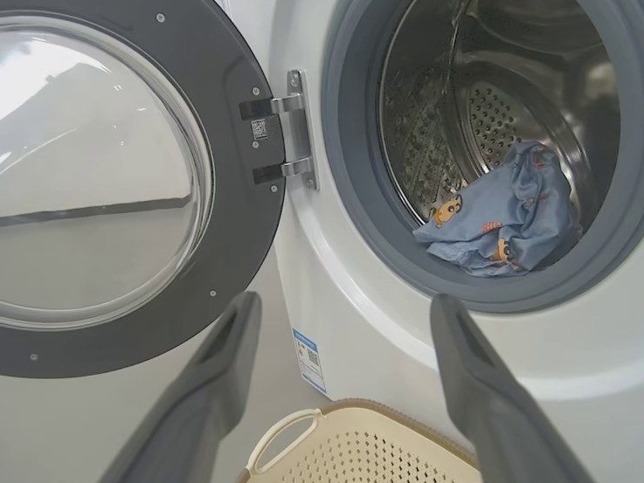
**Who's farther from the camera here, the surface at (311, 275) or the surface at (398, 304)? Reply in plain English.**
Given the surface at (311, 275) and the surface at (398, 304), the farther one from the lens is the surface at (311, 275).

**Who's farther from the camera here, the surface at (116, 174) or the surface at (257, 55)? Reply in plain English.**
Given the surface at (116, 174) and the surface at (257, 55), the farther one from the lens is the surface at (257, 55).

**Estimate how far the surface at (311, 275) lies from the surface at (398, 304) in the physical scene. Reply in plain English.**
Measured point to point, the surface at (398, 304) and the surface at (311, 275) are 0.146 meters apart.

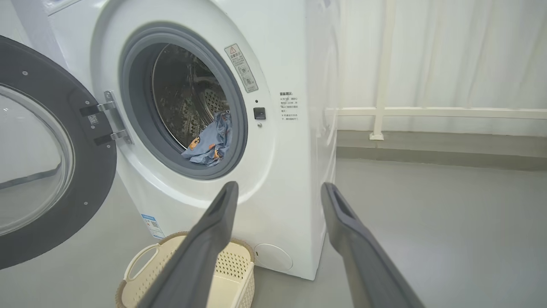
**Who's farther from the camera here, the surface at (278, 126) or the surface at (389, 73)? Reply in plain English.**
Given the surface at (278, 126) and the surface at (389, 73), the farther one from the lens is the surface at (389, 73).

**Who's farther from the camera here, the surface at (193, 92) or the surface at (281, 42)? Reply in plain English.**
Given the surface at (193, 92) and the surface at (281, 42), the farther one from the lens is the surface at (193, 92).

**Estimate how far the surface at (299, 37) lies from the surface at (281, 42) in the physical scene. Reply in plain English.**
Measured point to point, the surface at (281, 42) and the surface at (299, 37) are 0.027 meters apart.

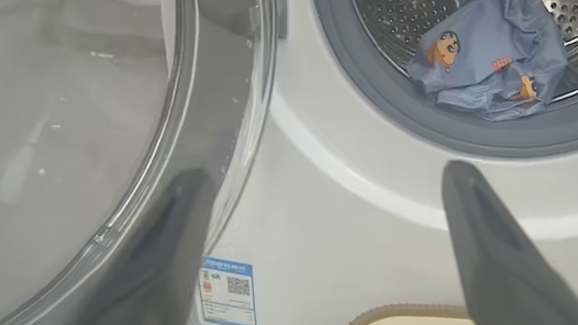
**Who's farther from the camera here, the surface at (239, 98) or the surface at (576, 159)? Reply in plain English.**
Given the surface at (239, 98) and the surface at (576, 159), the farther one from the lens is the surface at (576, 159).

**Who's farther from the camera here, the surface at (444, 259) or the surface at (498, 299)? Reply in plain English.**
Given the surface at (444, 259) and the surface at (498, 299), the farther one from the lens is the surface at (444, 259).

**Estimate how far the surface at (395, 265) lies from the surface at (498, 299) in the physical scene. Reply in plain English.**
Measured point to point, the surface at (498, 299) and the surface at (395, 265) are 0.486 meters apart.

